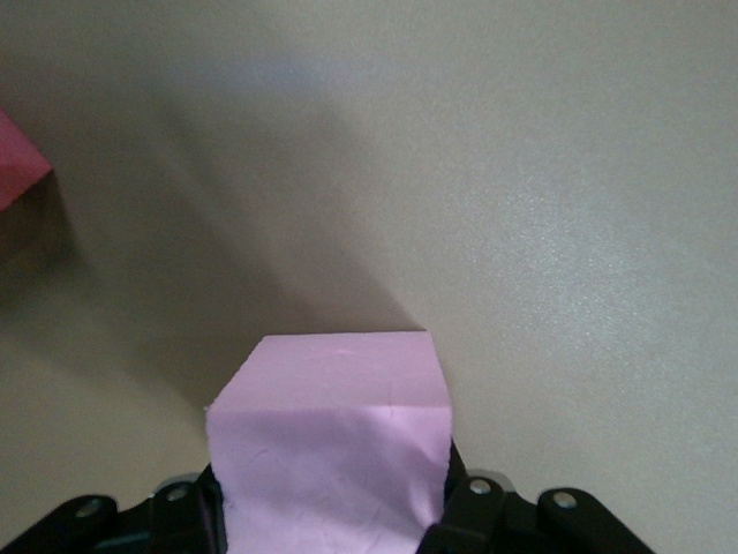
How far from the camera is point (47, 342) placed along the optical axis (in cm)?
16.9

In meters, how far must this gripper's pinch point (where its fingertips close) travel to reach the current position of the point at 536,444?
0.08

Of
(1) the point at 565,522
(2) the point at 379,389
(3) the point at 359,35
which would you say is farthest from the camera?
(3) the point at 359,35

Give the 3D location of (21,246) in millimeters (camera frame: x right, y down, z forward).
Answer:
(-128, -12, 161)

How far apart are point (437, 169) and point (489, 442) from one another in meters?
0.11

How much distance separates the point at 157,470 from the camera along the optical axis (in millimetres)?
179

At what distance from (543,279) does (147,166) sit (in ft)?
0.48

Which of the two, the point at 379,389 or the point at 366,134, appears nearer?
the point at 379,389

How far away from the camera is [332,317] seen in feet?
0.54

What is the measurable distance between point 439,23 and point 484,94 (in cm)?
2.7

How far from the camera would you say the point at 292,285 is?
0.16m

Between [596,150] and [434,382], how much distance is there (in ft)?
0.32

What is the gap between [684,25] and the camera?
145 millimetres

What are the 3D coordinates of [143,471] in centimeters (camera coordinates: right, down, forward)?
(-9.2, 7.8, 17.9)

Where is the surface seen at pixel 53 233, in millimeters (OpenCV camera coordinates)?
(-115, -16, 160)

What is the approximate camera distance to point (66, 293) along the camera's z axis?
164mm

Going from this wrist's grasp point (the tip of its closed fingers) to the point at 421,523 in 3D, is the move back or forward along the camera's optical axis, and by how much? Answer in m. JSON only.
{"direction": "back", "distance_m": 0.047}

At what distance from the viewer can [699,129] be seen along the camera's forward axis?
15.1 centimetres

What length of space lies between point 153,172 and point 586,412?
0.599ft

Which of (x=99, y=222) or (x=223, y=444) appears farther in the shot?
(x=99, y=222)

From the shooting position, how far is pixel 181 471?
179 mm

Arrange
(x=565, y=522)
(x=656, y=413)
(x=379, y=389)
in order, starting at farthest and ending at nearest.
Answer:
(x=656, y=413) → (x=379, y=389) → (x=565, y=522)

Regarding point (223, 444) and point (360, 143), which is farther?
point (360, 143)

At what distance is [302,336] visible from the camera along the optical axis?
0.17 m

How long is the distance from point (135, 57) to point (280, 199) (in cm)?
6.7

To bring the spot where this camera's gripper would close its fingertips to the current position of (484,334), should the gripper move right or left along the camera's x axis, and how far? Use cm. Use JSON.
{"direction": "right", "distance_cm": 5.3}

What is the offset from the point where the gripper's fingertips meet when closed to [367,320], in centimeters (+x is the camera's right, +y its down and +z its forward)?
(0.9, -4.4, 0.1)
